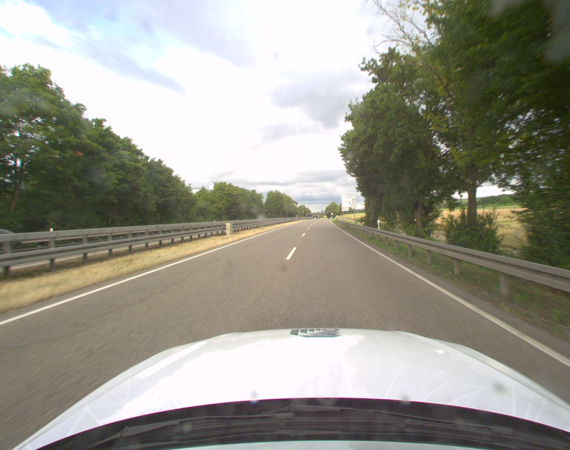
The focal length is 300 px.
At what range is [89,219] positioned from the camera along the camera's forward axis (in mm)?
28916

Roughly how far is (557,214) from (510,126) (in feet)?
8.81

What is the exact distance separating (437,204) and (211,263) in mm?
13105

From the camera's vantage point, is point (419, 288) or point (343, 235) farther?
point (343, 235)

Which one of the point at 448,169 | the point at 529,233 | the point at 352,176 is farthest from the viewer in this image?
the point at 352,176

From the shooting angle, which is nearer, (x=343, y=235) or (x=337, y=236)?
(x=337, y=236)

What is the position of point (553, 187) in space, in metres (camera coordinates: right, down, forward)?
(6.26, -0.86, 6.49)

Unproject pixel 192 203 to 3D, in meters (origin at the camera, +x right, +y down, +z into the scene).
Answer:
(-14.27, -3.50, 49.53)

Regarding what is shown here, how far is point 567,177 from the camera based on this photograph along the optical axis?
250 inches

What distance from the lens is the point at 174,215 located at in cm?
4619

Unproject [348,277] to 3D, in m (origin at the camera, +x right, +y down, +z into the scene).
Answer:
(1.58, 1.27, 7.32)

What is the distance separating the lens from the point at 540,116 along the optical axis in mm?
6143

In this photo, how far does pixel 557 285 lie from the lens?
165 inches

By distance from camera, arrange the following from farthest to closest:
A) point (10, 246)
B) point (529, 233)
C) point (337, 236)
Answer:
point (337, 236) → point (10, 246) → point (529, 233)

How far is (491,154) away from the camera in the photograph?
11.5 metres

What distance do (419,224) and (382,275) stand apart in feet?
39.6

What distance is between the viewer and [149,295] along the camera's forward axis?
6.19 metres

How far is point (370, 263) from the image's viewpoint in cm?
939

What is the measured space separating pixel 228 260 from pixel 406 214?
13.6 meters

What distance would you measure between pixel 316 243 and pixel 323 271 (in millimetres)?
8397

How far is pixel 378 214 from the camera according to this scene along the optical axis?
28.4 meters

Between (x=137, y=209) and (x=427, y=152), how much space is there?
37.0 meters

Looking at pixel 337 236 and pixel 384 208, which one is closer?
pixel 337 236
